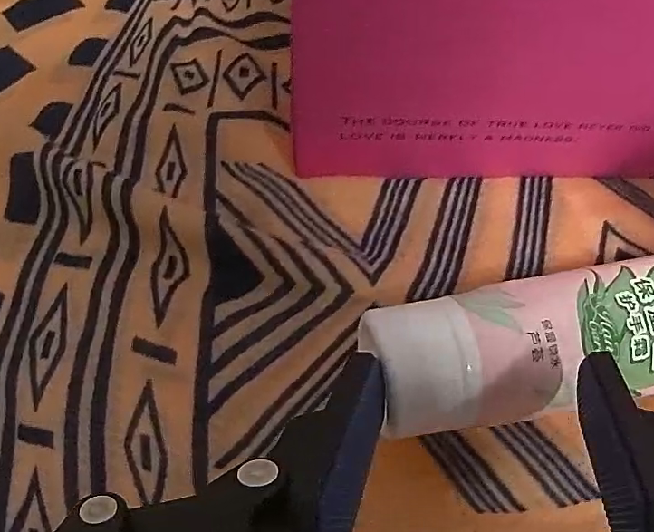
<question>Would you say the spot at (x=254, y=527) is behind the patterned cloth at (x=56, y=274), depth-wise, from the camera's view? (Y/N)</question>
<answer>N</answer>
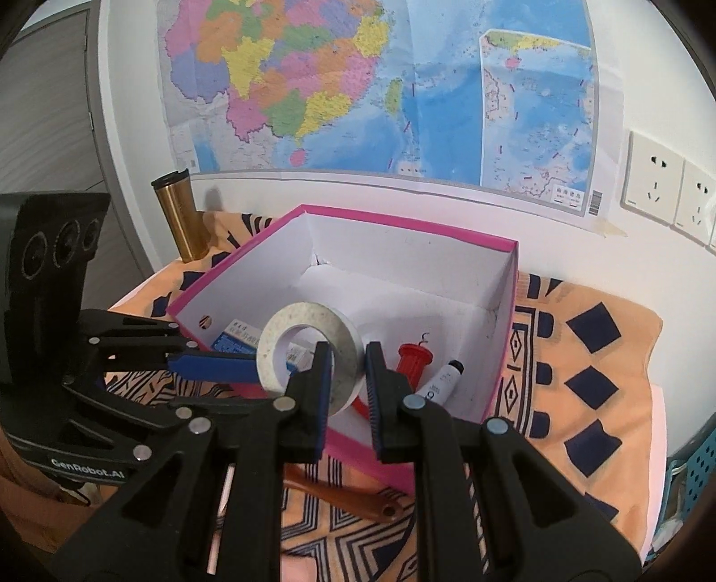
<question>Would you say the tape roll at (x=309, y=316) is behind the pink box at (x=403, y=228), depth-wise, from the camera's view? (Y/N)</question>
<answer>N</answer>
